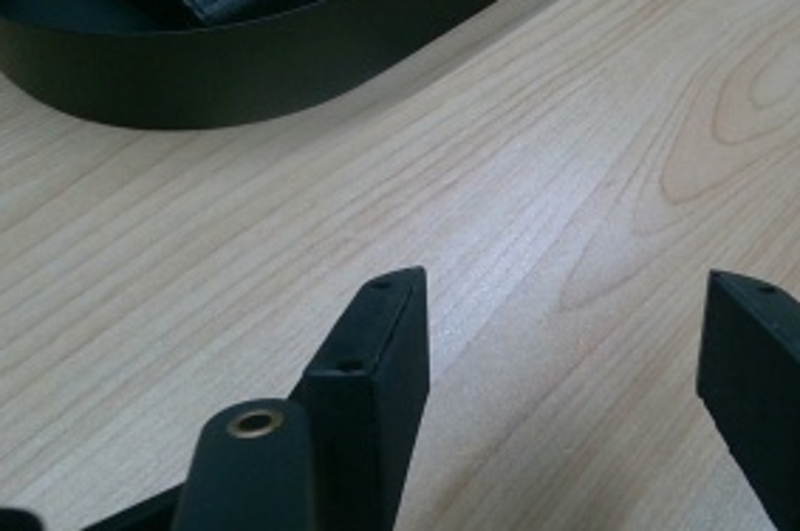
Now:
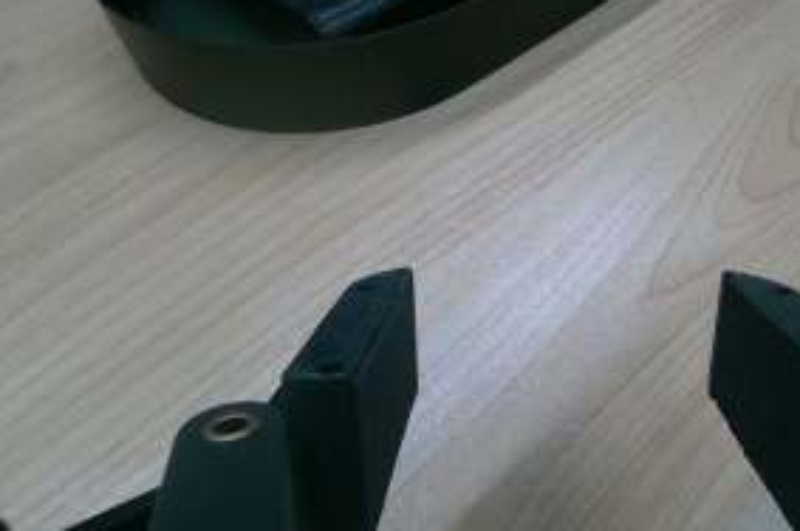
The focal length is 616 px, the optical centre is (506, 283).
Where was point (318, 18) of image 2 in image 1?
[194, 0]
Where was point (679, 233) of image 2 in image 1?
[595, 239]
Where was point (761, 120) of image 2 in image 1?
[685, 113]
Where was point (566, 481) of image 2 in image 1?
[462, 526]
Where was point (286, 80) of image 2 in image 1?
[155, 72]
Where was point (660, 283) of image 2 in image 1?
[572, 297]
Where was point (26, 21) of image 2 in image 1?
out of view
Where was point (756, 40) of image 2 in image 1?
[682, 27]
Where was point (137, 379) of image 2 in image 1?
out of view
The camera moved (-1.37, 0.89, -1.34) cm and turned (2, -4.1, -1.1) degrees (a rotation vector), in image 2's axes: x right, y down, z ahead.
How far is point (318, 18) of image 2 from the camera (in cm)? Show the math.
In image 1: (194, 0)
Lens distortion: small
With the camera's turn undone = (194, 0) rotated by (-2, 4.1, 1.1) degrees = (257, 29)
Disparity in x = 257 - 318 = -61 px
Pixels from centre = 257 - 506 = -249 px
Depth = (focal length · move right - pixels from centre · move ahead) / disparity = (616 · (-1.37) - (-249) · (-1.34)) / (-61) = (-843.92 - 333.66) / (-61) = -1177.58 / (-61) = 19.3 cm
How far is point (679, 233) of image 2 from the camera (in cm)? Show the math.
In image 1: (595, 239)
Lens distortion: small
With the camera's turn undone = (595, 239) rotated by (-2, 4.1, 1.1) degrees = (641, 262)
Disparity in x = 641 - 679 = -38 px
Pixels from centre = 641 - 506 = 135 px
Depth = (focal length · move right - pixels from centre · move ahead) / disparity = (616 · (-1.37) - 135 · (-1.34)) / (-38) = (-843.92 - (-180.9)) / (-38) = -663.02 / (-38) = 17.4 cm
